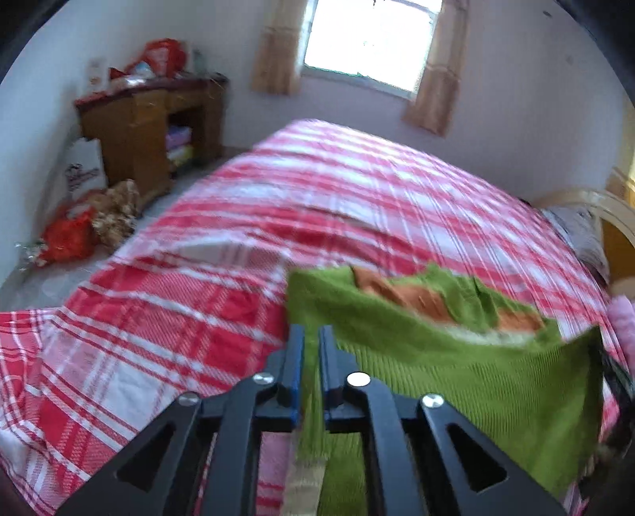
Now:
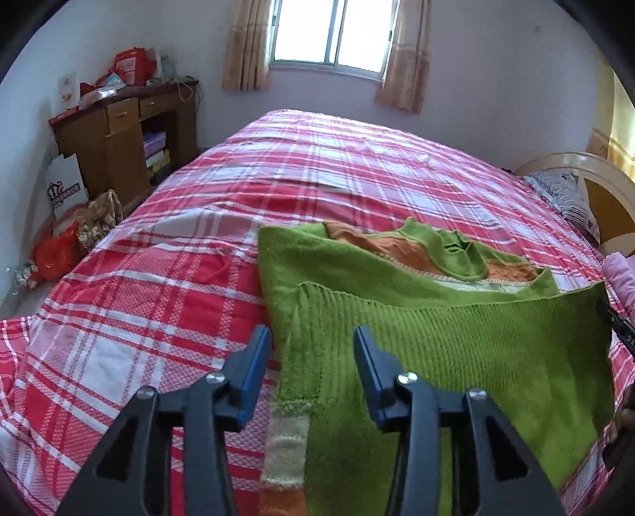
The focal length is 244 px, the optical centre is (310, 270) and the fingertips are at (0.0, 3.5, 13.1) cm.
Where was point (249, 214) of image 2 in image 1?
[278, 246]
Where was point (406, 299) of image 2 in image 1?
[421, 353]
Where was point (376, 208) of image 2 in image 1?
[400, 247]
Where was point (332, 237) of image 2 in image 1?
[360, 286]
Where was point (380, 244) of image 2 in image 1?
[403, 295]
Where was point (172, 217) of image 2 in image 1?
[198, 239]
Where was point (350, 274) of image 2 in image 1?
[374, 329]
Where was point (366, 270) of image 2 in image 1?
[388, 325]
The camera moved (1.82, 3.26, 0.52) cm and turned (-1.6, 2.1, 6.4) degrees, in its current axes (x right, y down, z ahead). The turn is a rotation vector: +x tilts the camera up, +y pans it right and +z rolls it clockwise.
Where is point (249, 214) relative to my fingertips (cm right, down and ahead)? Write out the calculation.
Match in image 1: (278, 246)
Lens distortion: too large to triangulate
Estimated depth ≈ 24.8 cm
Right of the camera ≈ -6.4 cm
Down from the camera ≈ -5.9 cm
Offset = (right, down, depth) − fingertips = (-6.4, -5.9, 24.8) − (0.0, 3.5, 13.1) = (-6.4, -9.4, 11.7) cm
Would closing now pinch that exact spot? no
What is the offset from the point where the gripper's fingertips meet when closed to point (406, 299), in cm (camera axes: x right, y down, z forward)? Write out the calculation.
Match in image 1: (421, 353)
Lens distortion: too large to triangulate
Estimated depth ≈ 18.8 cm
Right of the camera ≈ 7.9 cm
Down from the camera ≈ 2.4 cm
Offset = (right, down, depth) − fingertips = (7.9, 2.4, 18.8) − (0.0, 3.5, 13.1) = (7.9, -1.1, 5.7) cm
Would closing now pinch that exact spot? no
